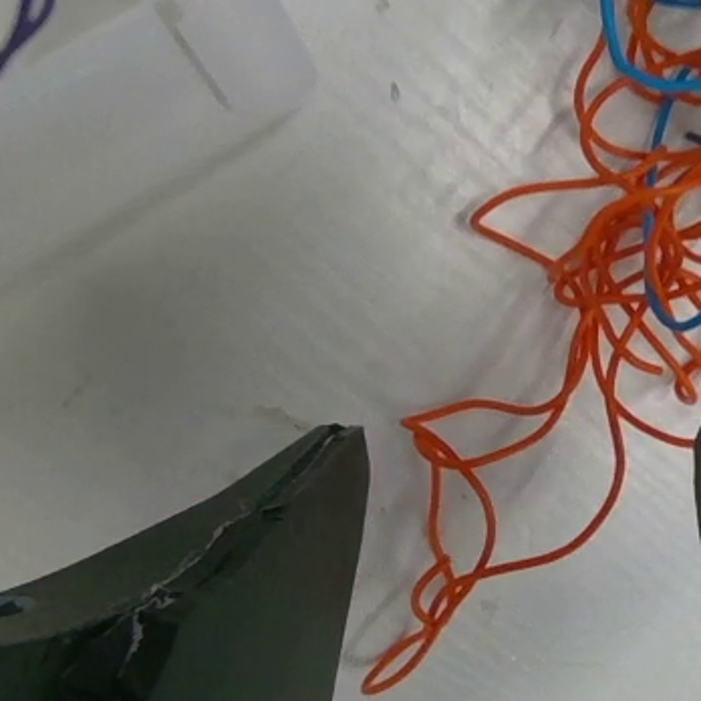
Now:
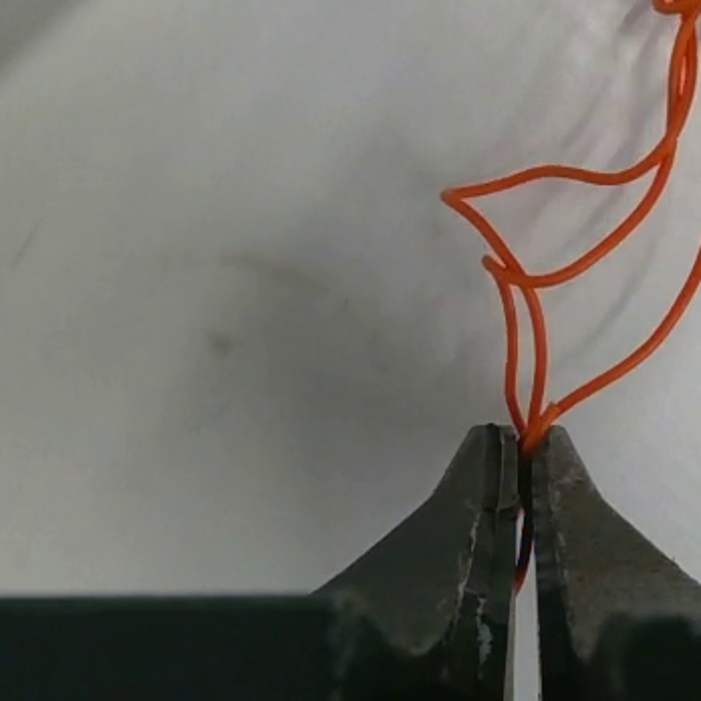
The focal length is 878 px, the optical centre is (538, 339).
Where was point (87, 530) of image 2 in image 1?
hidden
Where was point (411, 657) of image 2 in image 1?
on the gripper
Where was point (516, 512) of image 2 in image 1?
on the gripper
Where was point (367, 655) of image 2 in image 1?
on the gripper
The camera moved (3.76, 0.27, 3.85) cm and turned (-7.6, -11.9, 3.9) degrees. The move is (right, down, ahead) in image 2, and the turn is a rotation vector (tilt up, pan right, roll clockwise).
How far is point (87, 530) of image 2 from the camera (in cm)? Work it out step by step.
Same point in image 1: hidden, so can't triangulate
Depth by eye: about 15.5 cm
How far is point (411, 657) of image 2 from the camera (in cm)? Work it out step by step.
Same point in image 1: it moves with the camera, so can't triangulate
Depth by eye: about 4.2 cm
